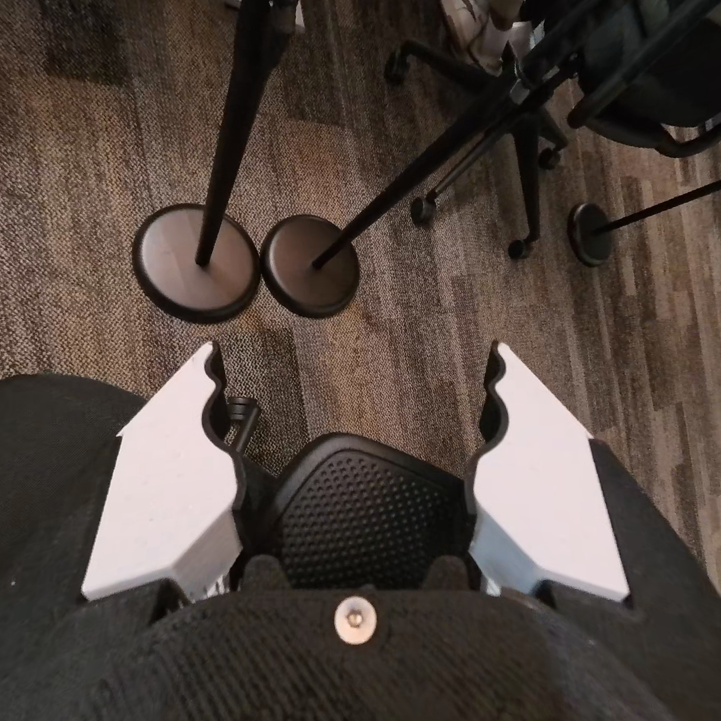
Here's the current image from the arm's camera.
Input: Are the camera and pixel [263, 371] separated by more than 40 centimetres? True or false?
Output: true
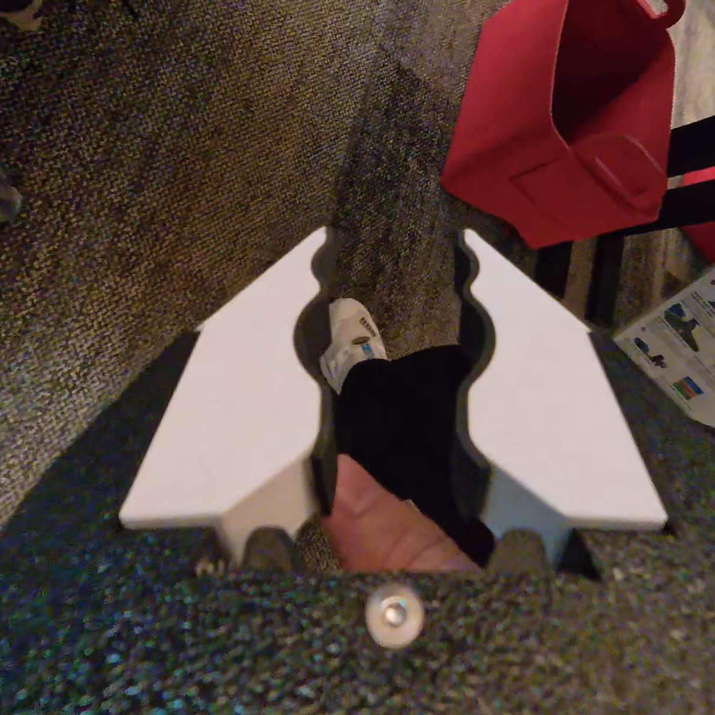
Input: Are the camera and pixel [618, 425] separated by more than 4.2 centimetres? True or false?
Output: true
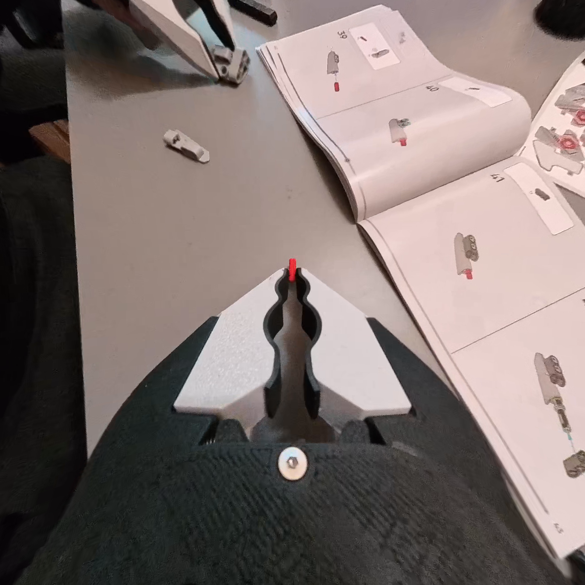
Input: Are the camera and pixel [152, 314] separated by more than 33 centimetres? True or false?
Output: false
